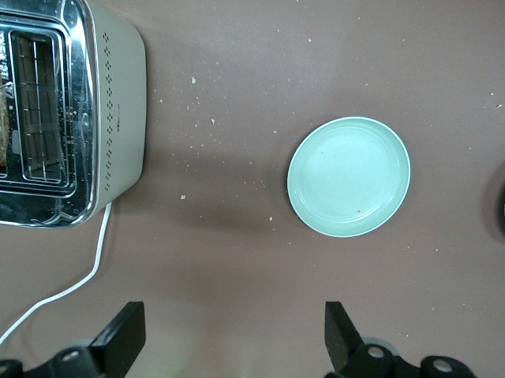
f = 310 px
**Compute the up-down displacement of the toaster from the gripper's pointing axis in the end effector's frame.**
Up: 6.8 inches

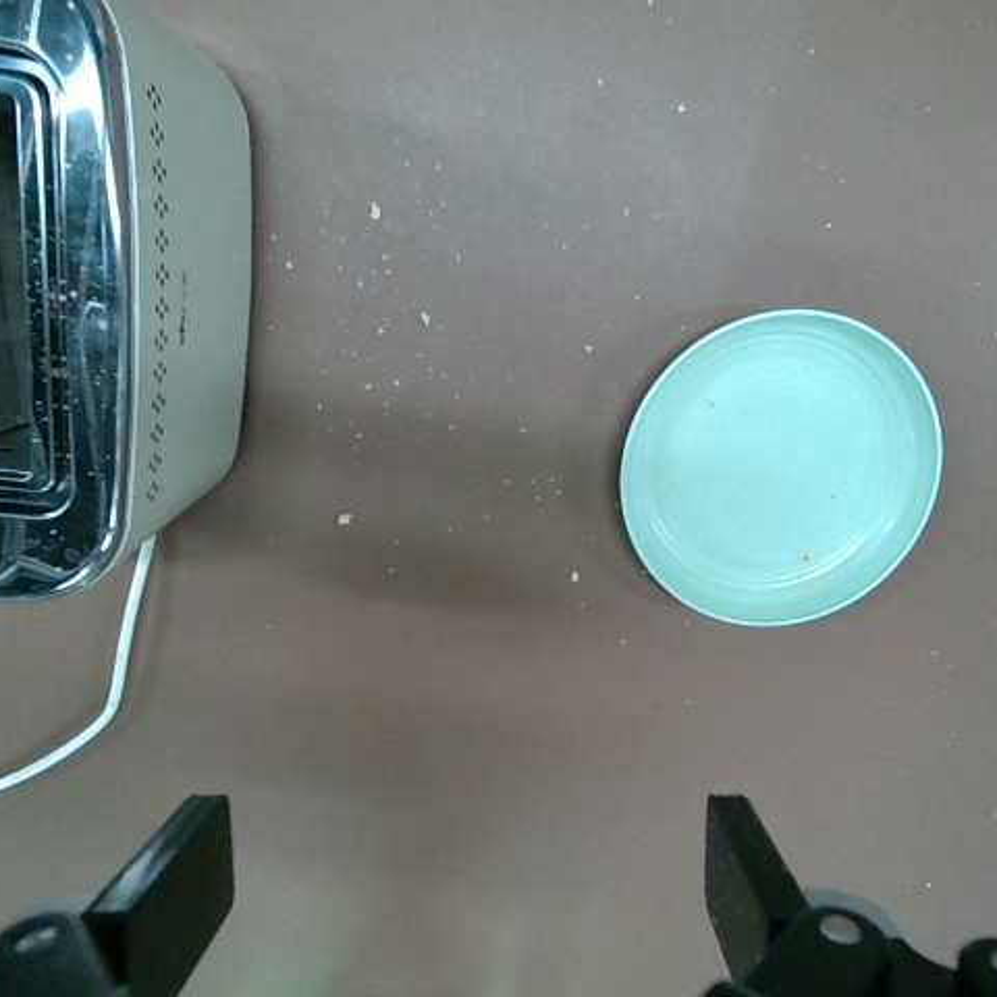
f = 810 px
**Compute the up-down displacement of the toaster from the gripper's pointing axis in the end effector's frame.**
Up: 6.8 inches

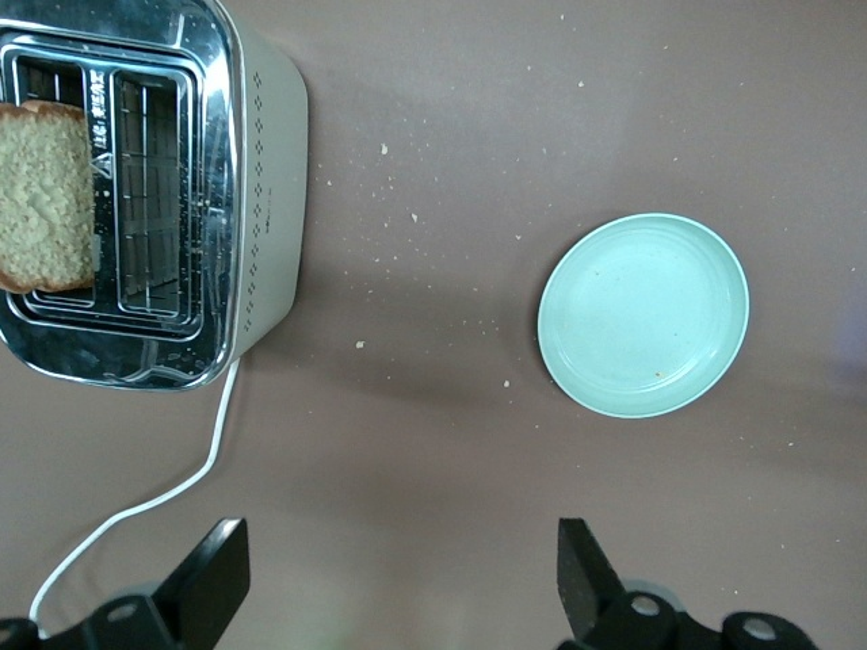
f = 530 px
**Compute the up-down displacement of the toaster from the gripper's pointing axis in the end effector's frame.**
Up: 6.9 inches

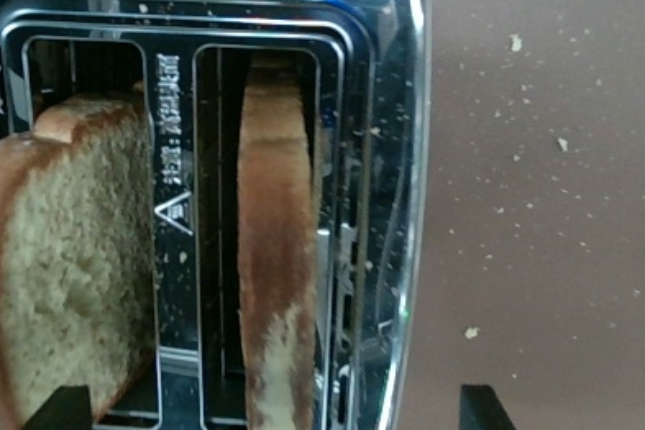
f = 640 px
**Compute the up-down displacement of the slice at (276, 205) from the gripper's pointing axis in the end effector's frame.**
Up: 2.0 inches

